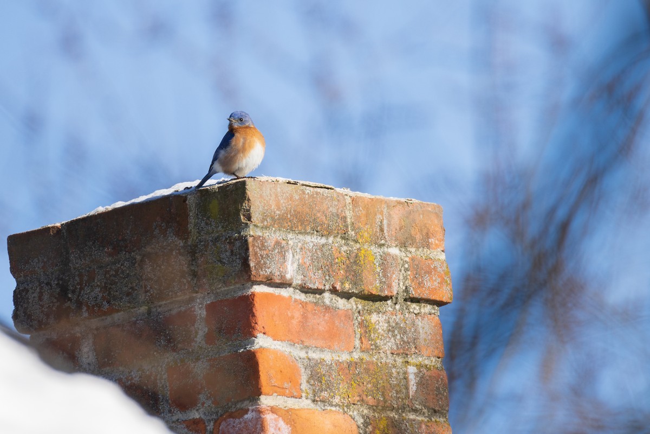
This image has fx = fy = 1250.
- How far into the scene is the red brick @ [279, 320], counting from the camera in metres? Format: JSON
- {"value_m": 1.51}
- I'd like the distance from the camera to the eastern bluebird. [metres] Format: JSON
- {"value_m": 2.05}
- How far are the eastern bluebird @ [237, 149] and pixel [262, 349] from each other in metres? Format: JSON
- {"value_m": 0.63}
